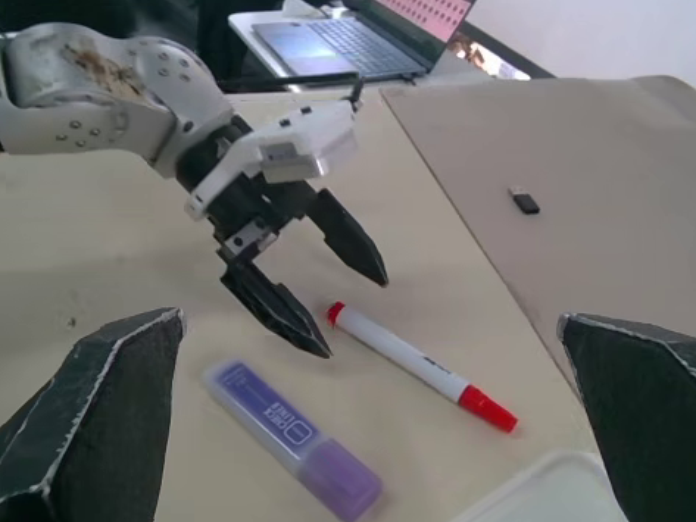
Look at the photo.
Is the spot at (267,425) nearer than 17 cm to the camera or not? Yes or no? no
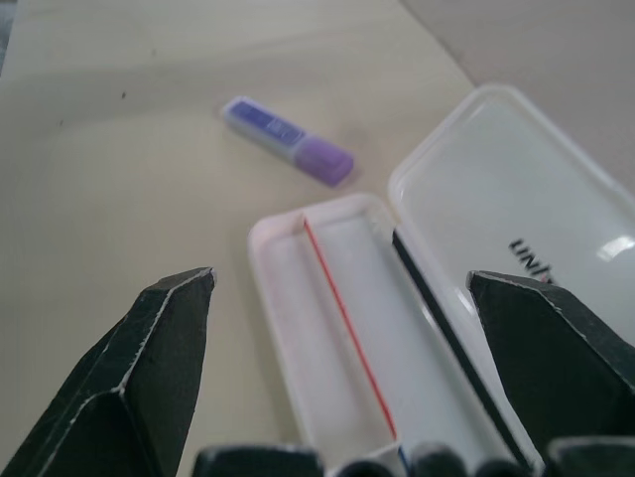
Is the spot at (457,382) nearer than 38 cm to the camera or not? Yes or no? yes
